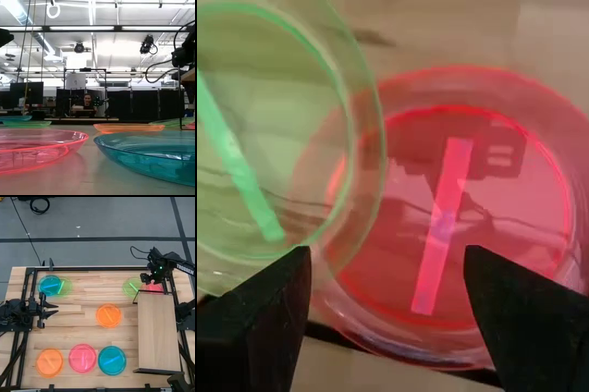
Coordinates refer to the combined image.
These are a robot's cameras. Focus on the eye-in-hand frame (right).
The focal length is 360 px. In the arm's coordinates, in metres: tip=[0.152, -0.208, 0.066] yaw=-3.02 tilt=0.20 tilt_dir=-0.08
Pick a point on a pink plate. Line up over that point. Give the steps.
Pink plate: pixel (470, 207)
Spot straight below the gripper: (409, 189)
Offset right in the image ≈ 0.030 m
Offset up in the image ≈ -0.008 m
Image right, in the arm's axes = (cos(yaw), sin(yaw)) = (cos(-3.02), sin(-3.02)) = (-0.993, -0.121)
Image up, in the arm's axes = (-sin(yaw), cos(yaw)) = (0.121, -0.993)
Move = offset right · image right + offset up · image up = 0.030 · (-0.993, -0.121) + (-0.008) · (0.121, -0.993) = (-0.031, 0.004) m
New position = tip + move = (0.152, -0.208) + (-0.031, 0.004) = (0.121, -0.204) m
Distance to move = √((-0.031)² + 0.004²) = 0.031 m
Lined up to begin with (within 0.02 m)? 0.031 ≥ 0.02, so no
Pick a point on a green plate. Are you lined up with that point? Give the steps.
Green plate: pixel (231, 142)
Spot straight below the gripper: (409, 189)
Offset right in the image ≈ -0.094 m
Offset up in the image ≈ 0.022 m
Image right, in the arm's axes = (cos(yaw), sin(yaw)) = (cos(-3.02), sin(-3.02)) = (-0.993, -0.121)
Image up, in the arm's axes = (-sin(yaw), cos(yaw)) = (0.121, -0.993)
Move = offset right · image right + offset up · image up = -0.094 · (-0.993, -0.121) + 0.022 · (0.121, -0.993) = (0.096, -0.010) m
New position = tip + move = (0.152, -0.208) + (0.096, -0.010) = (0.248, -0.218) m
Distance to move = √(0.096² + (-0.010)²) = 0.097 m
Lined up (within 0.02 m)? 0.097 ≥ 0.02, so no
